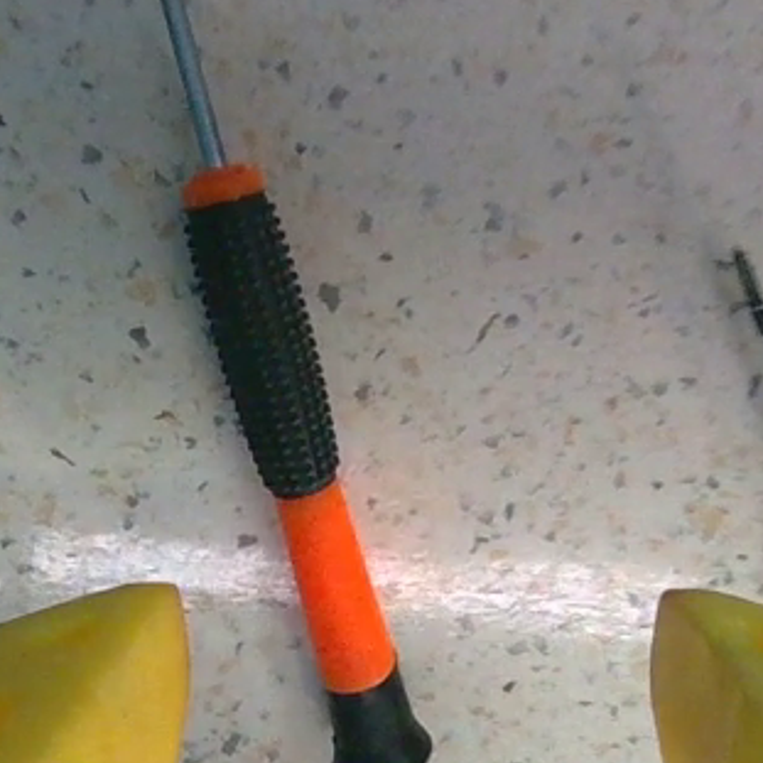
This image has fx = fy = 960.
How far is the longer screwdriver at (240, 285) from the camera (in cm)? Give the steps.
Actual span ≈ 1.3 cm
Endpoints: (203, 296), (295, 271)
Span in the image = √((295 − 203)² + (296 − 271)²) = 95 px
Depth = focal length × actual span / span in the image = 960 × 1.3 / 95 = 13.1 cm
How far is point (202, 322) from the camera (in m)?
0.138
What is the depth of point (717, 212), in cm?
15.1
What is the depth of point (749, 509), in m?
0.163
